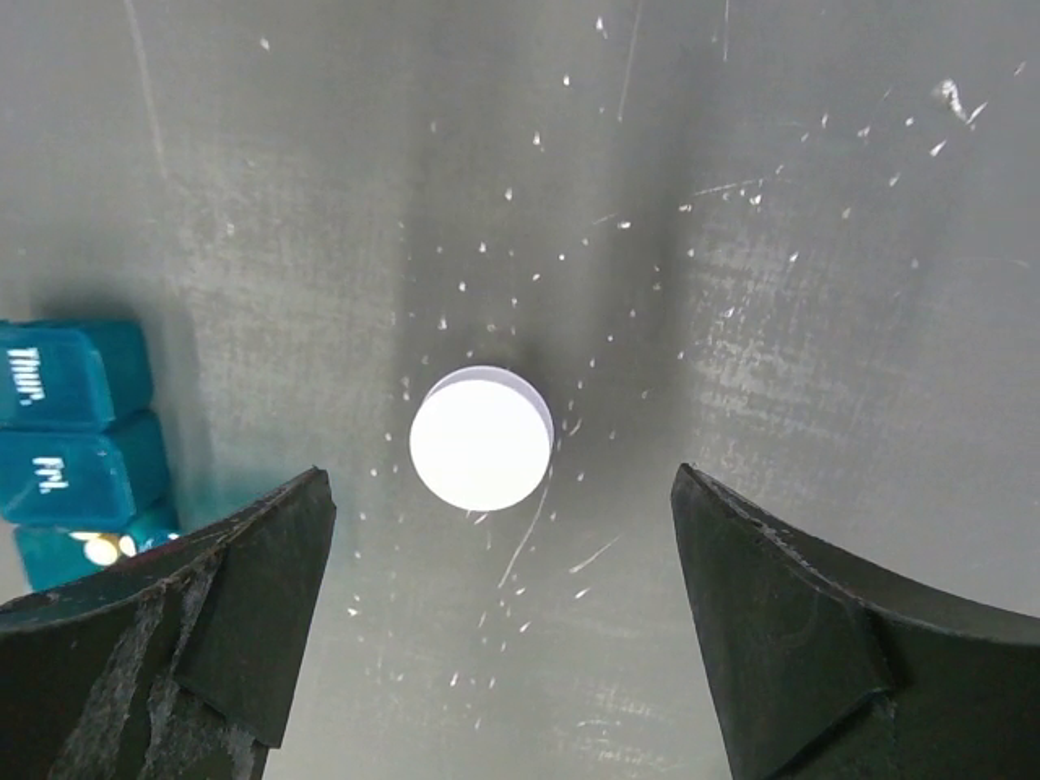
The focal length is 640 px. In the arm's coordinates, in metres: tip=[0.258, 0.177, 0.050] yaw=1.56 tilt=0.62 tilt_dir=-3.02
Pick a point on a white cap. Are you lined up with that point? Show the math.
White cap: pixel (481, 429)
Going straight down, the gripper lands at: (515, 443)
Gap right in the image ≈ -0.009 m
Gap up in the image ≈ 0.004 m
Image right, in the arm's axes = (cos(yaw), sin(yaw)) = (cos(1.56), sin(1.56)) = (0.011, 1.000)
Image up, in the arm's axes = (-sin(yaw), cos(yaw)) = (-1.000, 0.011)
Move = gap right × image right + gap up × image up = -0.009 × (0.011, 1.000) + 0.004 × (-1.000, 0.011) = (-0.004, -0.009) m
Goal = tip + move = (0.258, 0.177) + (-0.004, -0.009) = (0.254, 0.168) m
Distance to move = √((-0.004)² + (-0.009)²) = 0.010 m
Lined up (within 0.02 m)? 0.010 < 0.02, so yes
